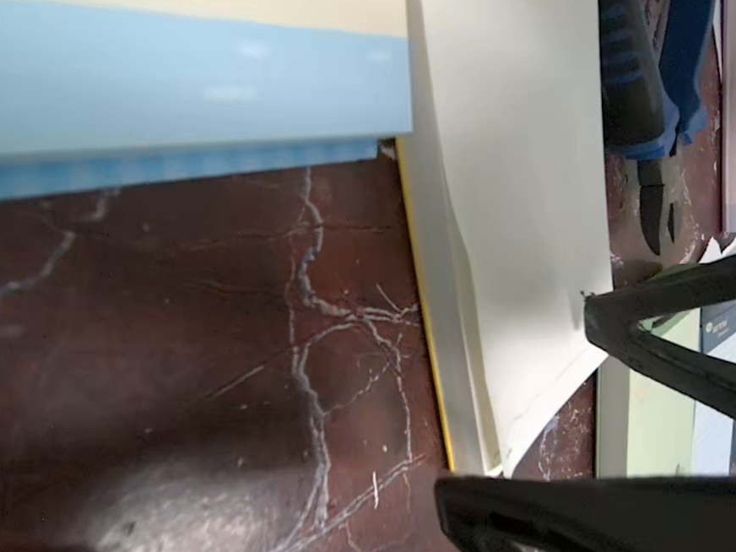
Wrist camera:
Query: what is distance of the point at (637, 140) to the camera
I need it in cm. Number only.
Result: 21.6
Query: Which is closer to where the photo was taken from, the point at (587, 232) or the point at (105, 441)?
Result: point at (105, 441)
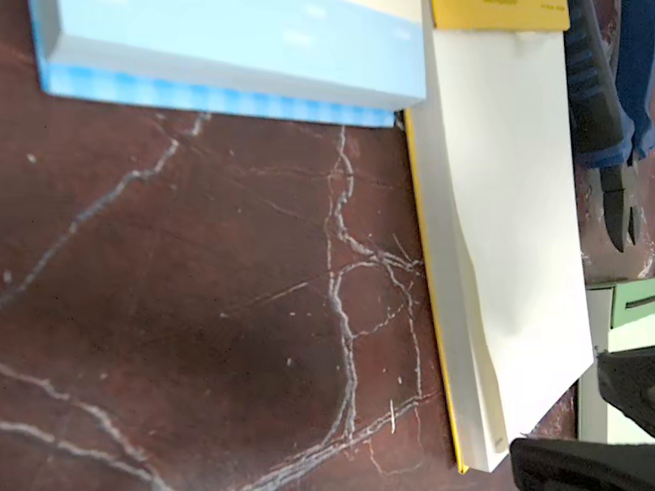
Query: what is distance of the point at (309, 49) to the camera
I need it in cm. Number only.
Result: 11.8
Query: Which is closer to where the photo was taken from, the point at (352, 41) or the point at (71, 138)?
Result: point at (71, 138)
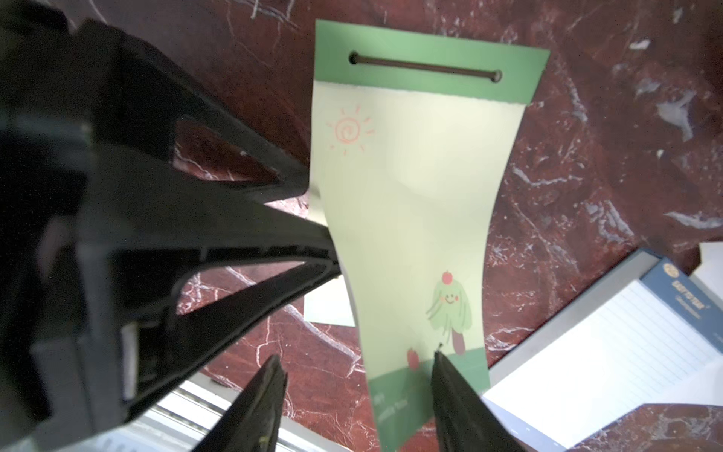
Query: what is distance of the point at (523, 227) to the camera
I need it in cm. Number only.
Result: 14.5
Query: Which is closer to where the photo was taken from, the point at (197, 434) or the point at (545, 230)?
Result: point at (545, 230)
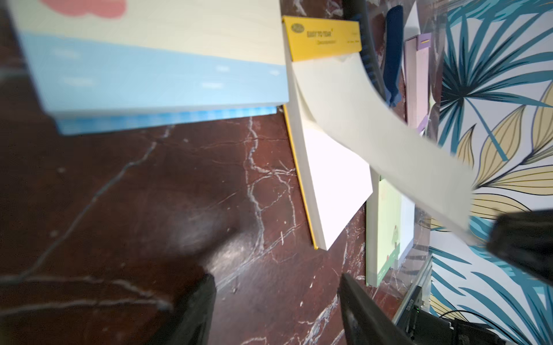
Query: what is distance of the point at (233, 15) to the camera
I need it in cm. Number only.
Result: 8.0
Query: Which is closer to where the photo was taken from, the point at (120, 186) or the point at (342, 65)?
Result: point at (120, 186)
